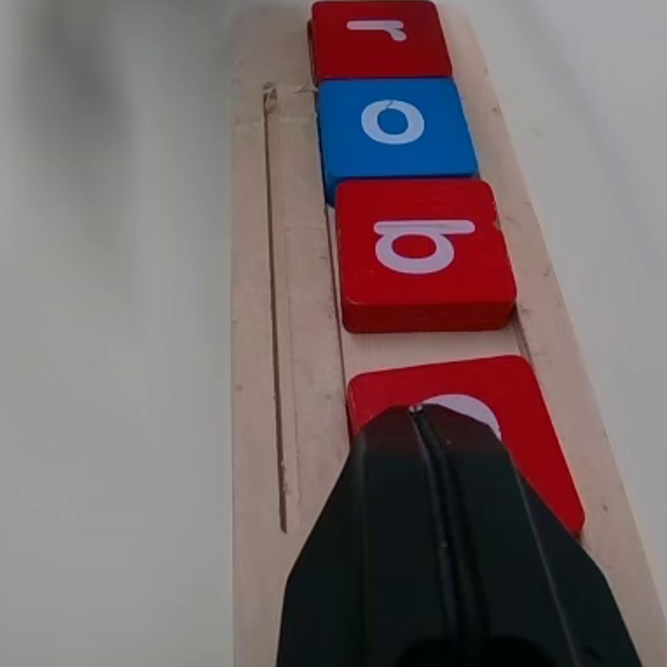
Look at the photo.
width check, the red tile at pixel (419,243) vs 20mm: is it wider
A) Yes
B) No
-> A
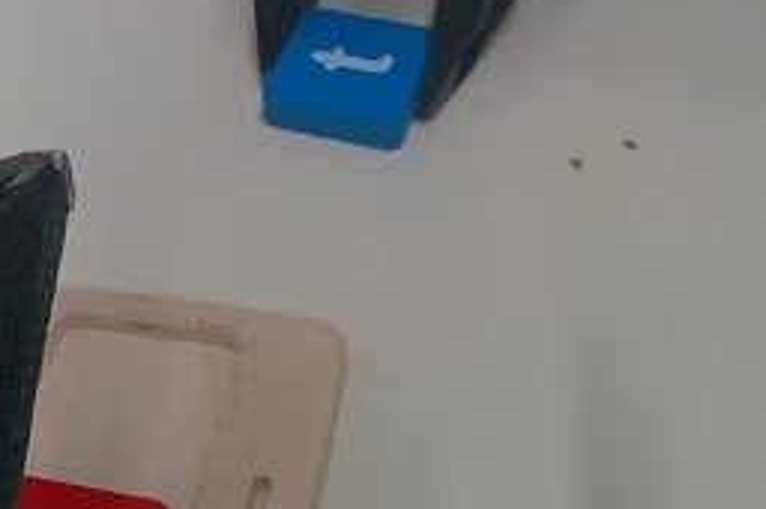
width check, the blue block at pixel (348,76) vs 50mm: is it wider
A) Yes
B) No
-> B
